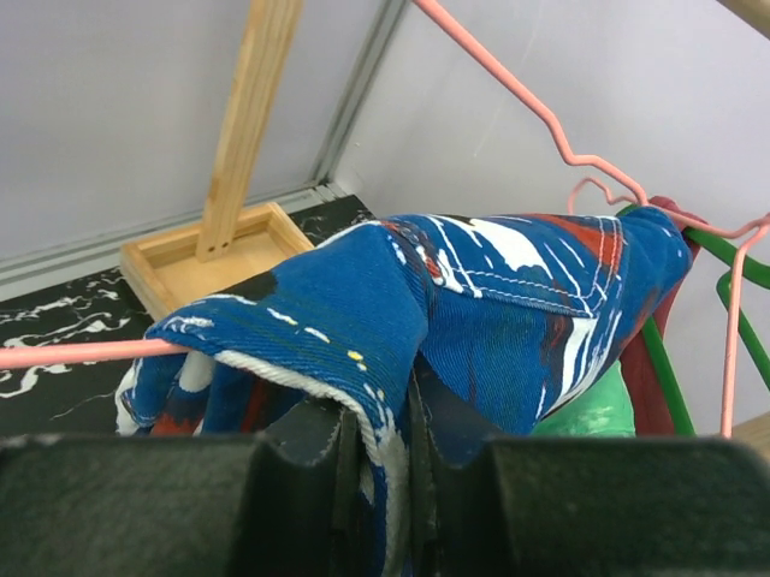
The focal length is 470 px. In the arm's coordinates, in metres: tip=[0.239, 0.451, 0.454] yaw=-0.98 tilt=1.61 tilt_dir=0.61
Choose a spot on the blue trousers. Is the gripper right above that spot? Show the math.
Blue trousers: at (481, 302)
Going straight down, the gripper lands at: (384, 354)
Error right in the image ≈ 0.021 m
Error up in the image ≈ 0.010 m
Image right, in the arm's axes = (cos(yaw), sin(yaw)) = (cos(-0.98), sin(-0.98)) = (0.557, -0.830)
Image up, in the arm's axes = (-sin(yaw), cos(yaw)) = (0.830, 0.557)
Move = error right × image right + error up × image up = 0.021 × (0.557, -0.830) + 0.010 × (0.830, 0.557) = (0.020, -0.012) m
New position = tip + move = (0.239, 0.451) + (0.020, -0.012) = (0.259, 0.439) m
Length of the move = √(0.020² + (-0.012)²) = 0.023 m
Lined up (within 0.02 m)? 0.023 ≥ 0.02, so no
